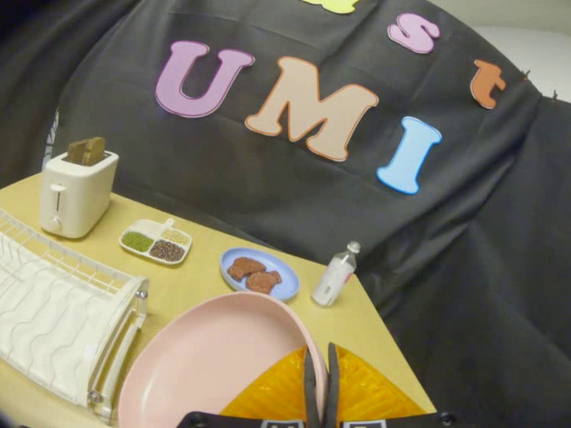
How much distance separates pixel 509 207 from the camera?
2.617ft

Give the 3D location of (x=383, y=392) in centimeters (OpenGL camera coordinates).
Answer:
(3.5, -7.9, -7.7)

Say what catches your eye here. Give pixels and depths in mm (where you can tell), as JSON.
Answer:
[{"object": "white toaster", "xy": [77, 190]}, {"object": "orange basket", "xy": [361, 392], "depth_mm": 80}, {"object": "white wire dish rack", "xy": [35, 303]}, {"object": "yellow table", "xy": [195, 286], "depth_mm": 548}, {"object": "large pink plate", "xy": [205, 364], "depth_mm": 196}, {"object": "small clear bottle", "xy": [334, 275]}]

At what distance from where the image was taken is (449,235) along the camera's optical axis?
944 mm

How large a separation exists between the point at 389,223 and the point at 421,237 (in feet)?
0.60

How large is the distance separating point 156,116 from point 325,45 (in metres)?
0.61

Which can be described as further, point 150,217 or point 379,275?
point 379,275

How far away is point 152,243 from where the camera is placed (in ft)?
1.97

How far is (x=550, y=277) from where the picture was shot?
0.53 metres

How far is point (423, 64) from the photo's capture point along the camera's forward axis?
2.460 feet

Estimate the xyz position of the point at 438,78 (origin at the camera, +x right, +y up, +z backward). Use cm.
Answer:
(53.3, 60.5, -76.8)

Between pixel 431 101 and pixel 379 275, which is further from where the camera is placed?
pixel 379 275

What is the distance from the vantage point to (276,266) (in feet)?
2.35

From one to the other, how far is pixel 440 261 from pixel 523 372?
633 mm

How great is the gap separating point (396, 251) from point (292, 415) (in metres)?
1.00

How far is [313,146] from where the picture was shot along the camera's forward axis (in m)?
0.85

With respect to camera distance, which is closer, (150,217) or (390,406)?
(390,406)

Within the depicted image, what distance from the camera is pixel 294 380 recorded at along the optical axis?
0.10 meters
